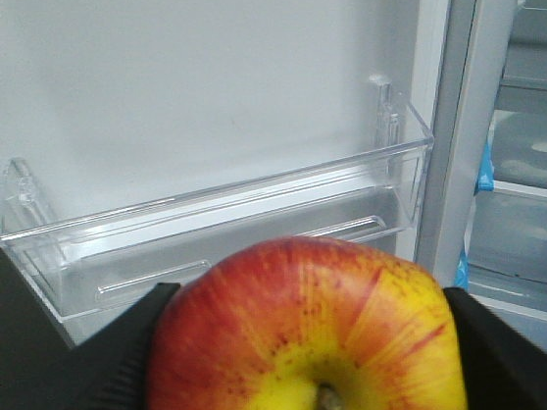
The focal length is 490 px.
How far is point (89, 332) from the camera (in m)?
0.363
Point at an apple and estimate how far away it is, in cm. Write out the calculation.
Pixel: (308, 342)
Edge pixels: (152, 343), (457, 343)
Apparent span = 457 − 152 = 305 px
Actual span ≈ 5.5 cm
Distance = focal length × actual span / apparent span = 490 × 5.5 / 305 = 8.8 cm
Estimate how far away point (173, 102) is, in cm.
31.5
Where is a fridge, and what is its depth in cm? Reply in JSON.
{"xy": [436, 122], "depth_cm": 36.6}
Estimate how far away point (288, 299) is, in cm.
8.9
